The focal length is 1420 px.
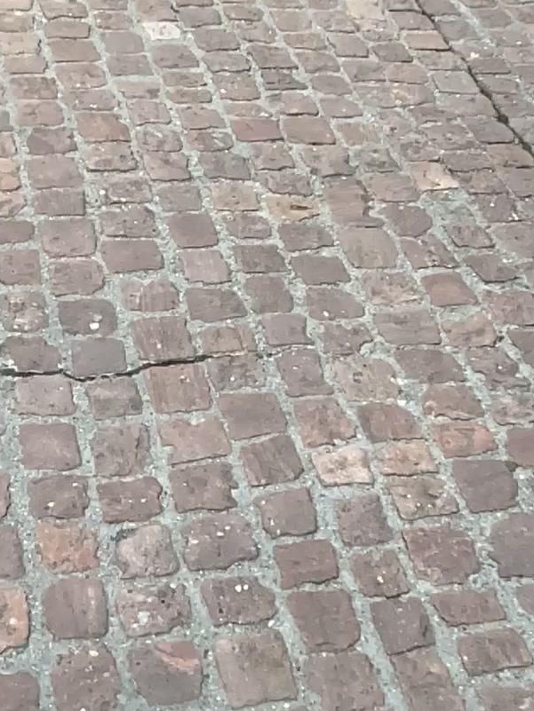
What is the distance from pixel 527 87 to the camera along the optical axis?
122 inches

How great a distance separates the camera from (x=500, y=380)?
7.57 ft

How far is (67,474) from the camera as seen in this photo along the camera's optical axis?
203 cm

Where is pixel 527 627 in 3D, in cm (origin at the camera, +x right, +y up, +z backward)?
(34, -35, -191)

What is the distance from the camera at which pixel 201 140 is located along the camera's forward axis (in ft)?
9.06

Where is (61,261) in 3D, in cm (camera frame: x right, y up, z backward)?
(-34, 16, -240)

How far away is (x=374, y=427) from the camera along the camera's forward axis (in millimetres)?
2187

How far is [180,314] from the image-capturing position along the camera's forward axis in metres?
2.34

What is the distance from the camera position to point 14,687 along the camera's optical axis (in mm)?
1753

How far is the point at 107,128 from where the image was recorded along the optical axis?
9.02ft

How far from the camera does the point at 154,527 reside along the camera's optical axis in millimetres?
1978
